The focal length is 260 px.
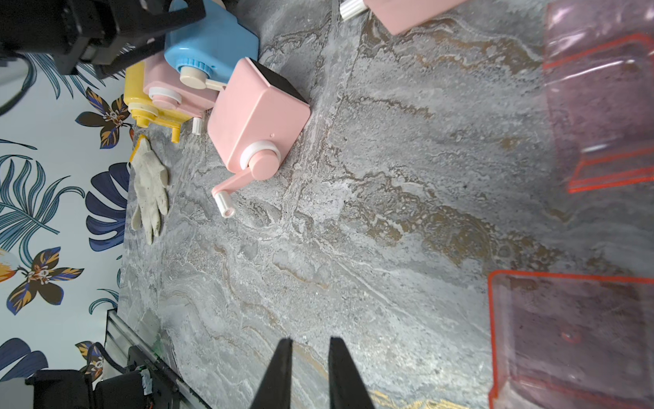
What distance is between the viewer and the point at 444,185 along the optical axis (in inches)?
6.27

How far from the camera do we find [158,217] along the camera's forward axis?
1.419 ft

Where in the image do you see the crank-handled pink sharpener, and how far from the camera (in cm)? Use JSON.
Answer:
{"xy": [258, 116], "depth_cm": 20.5}

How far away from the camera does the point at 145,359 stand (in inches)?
16.02

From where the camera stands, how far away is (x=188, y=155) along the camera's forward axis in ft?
1.27

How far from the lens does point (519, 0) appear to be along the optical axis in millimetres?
144

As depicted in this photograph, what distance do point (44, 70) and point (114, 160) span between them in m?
0.20

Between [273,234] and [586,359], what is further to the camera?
[273,234]

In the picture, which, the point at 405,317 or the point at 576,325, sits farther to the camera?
the point at 405,317

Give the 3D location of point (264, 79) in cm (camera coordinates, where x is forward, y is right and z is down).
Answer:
(19.9, -4.9, -8.9)

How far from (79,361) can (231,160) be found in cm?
65.8

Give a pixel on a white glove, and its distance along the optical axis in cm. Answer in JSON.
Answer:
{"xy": [149, 185], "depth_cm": 46.7}

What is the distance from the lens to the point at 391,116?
18.5cm

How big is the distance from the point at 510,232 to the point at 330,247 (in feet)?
0.38

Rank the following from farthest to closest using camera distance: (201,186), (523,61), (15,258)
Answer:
1. (15,258)
2. (201,186)
3. (523,61)

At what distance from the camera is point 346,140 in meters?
0.21

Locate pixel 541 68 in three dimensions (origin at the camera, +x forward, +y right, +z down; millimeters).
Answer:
(136, 106, -63)

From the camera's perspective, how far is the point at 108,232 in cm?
59.4

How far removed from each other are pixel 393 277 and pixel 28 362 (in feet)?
2.41
